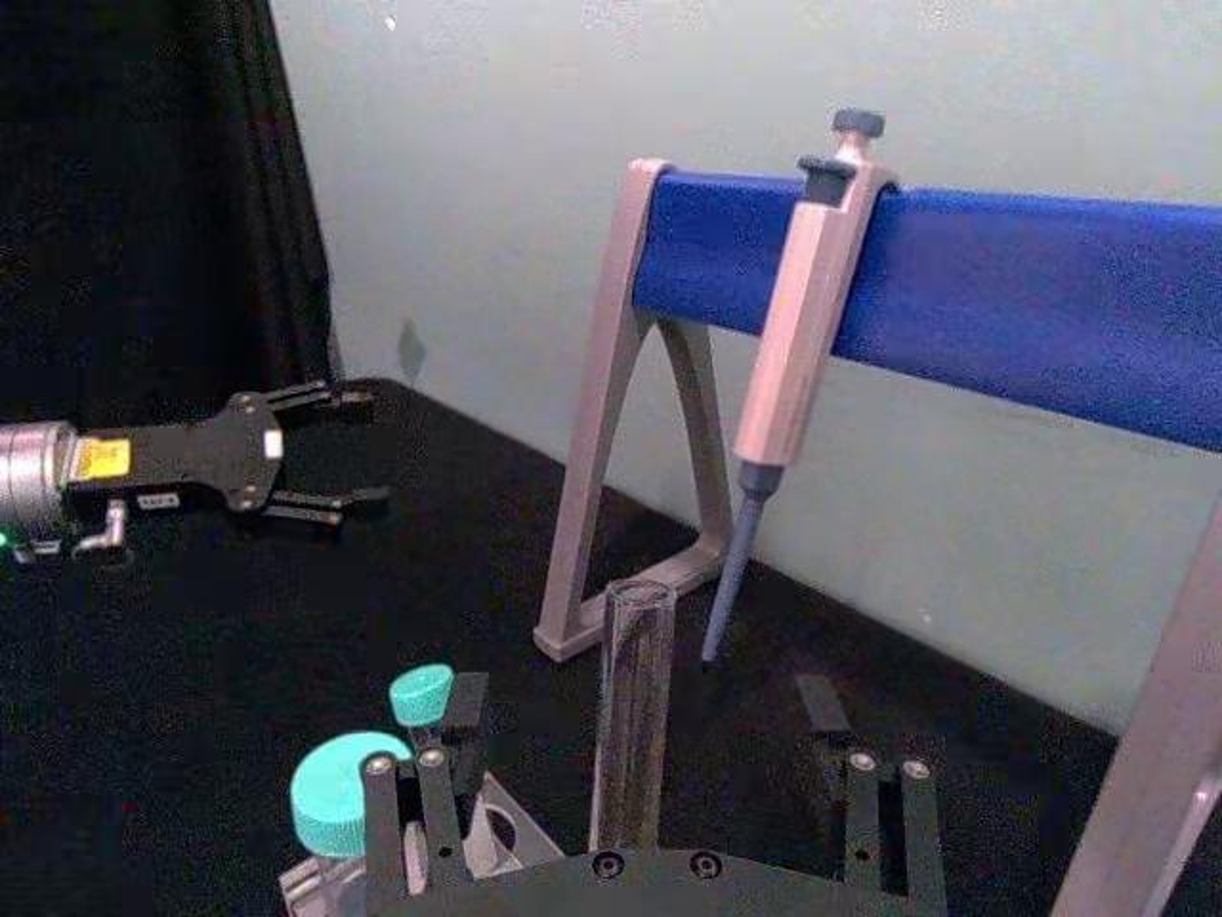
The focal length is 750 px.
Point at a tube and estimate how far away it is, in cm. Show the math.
Location: (638, 658)
Edge pixels: (598, 715), (667, 720)
Size in the image = sqrt((667 - 598)^2 + (720 - 715)^2) = 69 px
Actual size: about 1.8 cm
Depth = focal length * actual size / size in the image = 750 * 1.8 / 69 = 19.6 cm
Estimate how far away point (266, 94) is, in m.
0.89
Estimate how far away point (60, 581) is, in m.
0.53
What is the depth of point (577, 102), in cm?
55.4
